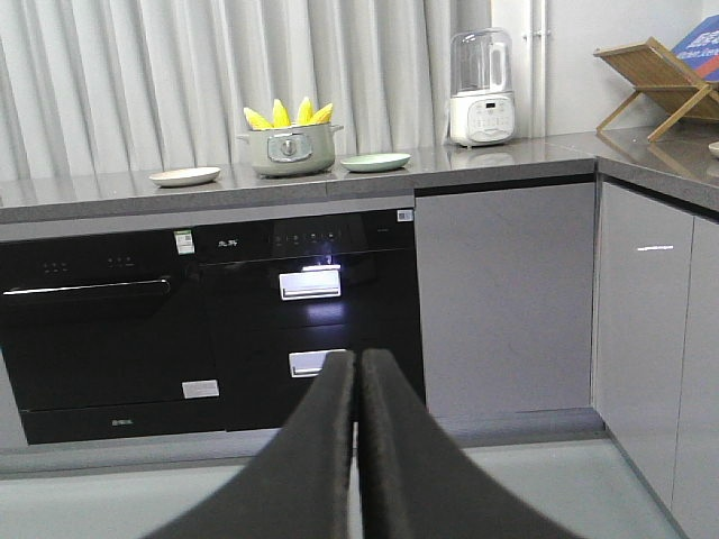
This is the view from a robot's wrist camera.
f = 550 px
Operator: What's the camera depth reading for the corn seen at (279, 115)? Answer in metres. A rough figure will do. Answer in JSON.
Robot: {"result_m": 1.6}
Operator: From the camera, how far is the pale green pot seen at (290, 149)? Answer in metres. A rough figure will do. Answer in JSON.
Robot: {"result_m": 1.5}
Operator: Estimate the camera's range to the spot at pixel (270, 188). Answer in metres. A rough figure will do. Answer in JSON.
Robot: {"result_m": 1.4}
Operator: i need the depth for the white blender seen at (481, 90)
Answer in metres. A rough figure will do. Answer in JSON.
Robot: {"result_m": 1.8}
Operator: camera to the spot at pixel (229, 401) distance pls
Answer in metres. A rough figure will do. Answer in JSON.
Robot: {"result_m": 1.6}
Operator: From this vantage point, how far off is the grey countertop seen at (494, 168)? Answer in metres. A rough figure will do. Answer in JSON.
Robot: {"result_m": 1.4}
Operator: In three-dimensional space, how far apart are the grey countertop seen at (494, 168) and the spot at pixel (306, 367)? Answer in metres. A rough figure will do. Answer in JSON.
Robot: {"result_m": 0.7}
